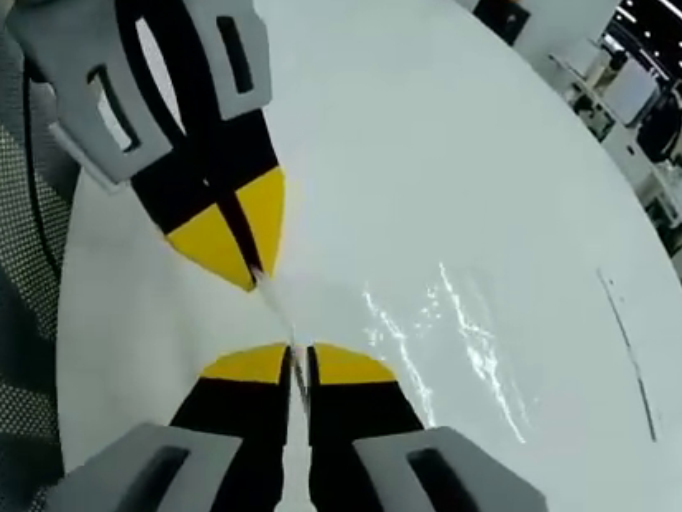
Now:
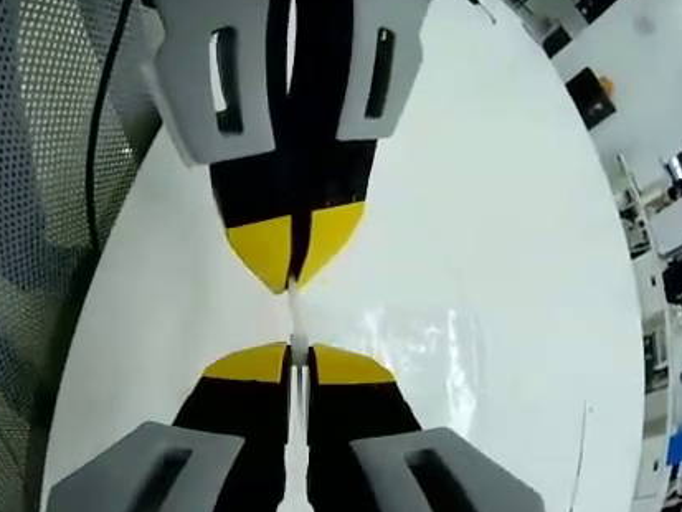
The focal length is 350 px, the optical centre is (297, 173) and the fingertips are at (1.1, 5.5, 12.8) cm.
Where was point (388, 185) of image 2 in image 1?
[322, 164]
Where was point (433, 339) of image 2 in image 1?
[433, 298]
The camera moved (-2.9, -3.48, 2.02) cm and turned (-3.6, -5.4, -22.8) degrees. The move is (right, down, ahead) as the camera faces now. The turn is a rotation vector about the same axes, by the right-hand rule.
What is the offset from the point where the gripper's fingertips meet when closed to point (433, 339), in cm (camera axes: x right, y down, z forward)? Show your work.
Match in image 1: (433, 298)
Lens distortion: too large to triangulate
Depth by eye ≈ 22.8 cm
Right of the camera ≈ 10.3 cm
Down from the camera ≈ 12.5 cm
Offset = (right, down, depth) - fingertips = (10.3, 12.5, 22.8) - (1.1, 5.5, 12.8) = (9.2, 7.0, 10.0) cm
Between the fingers? no
